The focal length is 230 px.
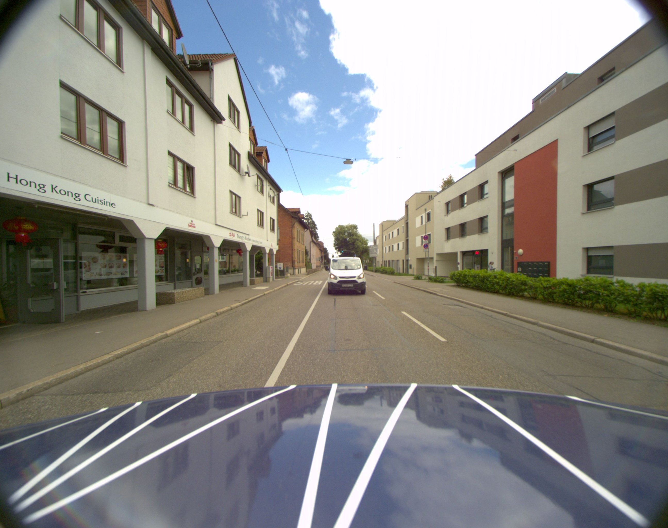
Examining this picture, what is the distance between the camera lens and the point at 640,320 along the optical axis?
5825mm

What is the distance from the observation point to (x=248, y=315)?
8.17 m

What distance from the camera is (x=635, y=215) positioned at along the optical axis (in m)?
9.42

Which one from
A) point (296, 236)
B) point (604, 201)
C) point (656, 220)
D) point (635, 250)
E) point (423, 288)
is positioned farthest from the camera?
point (296, 236)

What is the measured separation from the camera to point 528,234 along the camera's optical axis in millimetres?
14686

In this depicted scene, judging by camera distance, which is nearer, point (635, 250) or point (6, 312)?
point (6, 312)

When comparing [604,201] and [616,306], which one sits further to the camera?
[604,201]

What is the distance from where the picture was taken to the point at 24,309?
6412 millimetres

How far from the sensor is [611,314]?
6.66 meters

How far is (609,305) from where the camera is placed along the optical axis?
6430mm

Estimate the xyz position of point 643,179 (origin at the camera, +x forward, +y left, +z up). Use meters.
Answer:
(9.12, -12.00, 3.37)

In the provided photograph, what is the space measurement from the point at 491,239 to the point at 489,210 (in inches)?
92.1

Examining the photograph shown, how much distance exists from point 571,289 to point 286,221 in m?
31.6

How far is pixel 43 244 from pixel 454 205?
27.2 m

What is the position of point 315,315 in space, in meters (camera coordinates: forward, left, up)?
(7.82, 0.68, -1.63)

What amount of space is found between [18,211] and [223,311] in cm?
544

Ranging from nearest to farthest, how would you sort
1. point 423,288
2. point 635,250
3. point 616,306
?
1. point 616,306
2. point 635,250
3. point 423,288

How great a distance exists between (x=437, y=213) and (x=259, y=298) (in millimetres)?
23859

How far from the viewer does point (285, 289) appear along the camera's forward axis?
54.7 ft

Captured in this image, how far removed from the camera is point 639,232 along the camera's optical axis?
30.4 ft

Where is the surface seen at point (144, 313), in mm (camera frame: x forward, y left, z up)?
(7802, 6328, -1570)

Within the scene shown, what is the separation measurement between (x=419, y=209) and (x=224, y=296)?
29.8m

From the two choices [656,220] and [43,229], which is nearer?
[43,229]
